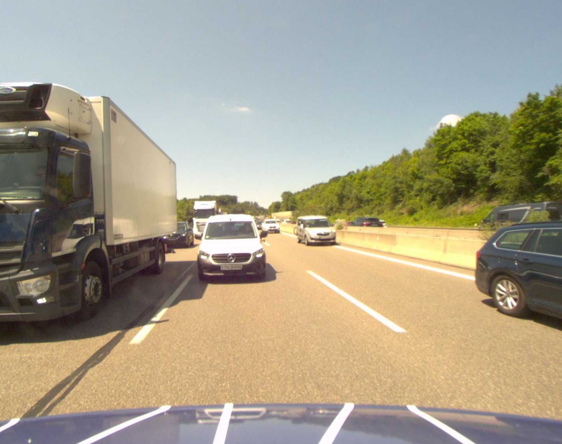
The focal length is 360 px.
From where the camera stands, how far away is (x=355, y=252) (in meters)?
17.9

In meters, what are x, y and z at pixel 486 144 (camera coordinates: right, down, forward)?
(28.88, -11.18, 56.90)

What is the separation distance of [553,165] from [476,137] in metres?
18.3

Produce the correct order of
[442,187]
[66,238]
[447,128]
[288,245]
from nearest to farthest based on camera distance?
1. [66,238]
2. [288,245]
3. [442,187]
4. [447,128]

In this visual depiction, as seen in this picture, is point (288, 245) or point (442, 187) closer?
point (288, 245)

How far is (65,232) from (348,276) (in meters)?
7.82

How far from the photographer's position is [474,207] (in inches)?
2309

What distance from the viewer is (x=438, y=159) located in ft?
221

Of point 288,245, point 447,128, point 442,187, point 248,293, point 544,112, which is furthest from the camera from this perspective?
point 447,128

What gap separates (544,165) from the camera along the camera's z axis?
156 feet

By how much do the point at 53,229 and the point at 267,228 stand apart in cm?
3835

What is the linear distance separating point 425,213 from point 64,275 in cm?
6993

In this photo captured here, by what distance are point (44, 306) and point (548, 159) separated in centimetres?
5478

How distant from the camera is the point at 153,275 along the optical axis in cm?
1025

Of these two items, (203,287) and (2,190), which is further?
(203,287)

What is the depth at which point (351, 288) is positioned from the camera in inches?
346

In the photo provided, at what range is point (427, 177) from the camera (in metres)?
65.0

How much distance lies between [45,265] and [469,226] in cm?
5353

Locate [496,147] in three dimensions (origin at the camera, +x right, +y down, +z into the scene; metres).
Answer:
(29.37, -10.42, 55.35)

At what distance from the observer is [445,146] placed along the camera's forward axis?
69241 mm

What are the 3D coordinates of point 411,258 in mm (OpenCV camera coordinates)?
(4655, 1377, 14078)

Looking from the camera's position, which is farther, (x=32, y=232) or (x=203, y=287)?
(x=203, y=287)

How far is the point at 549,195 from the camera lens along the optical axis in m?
47.0
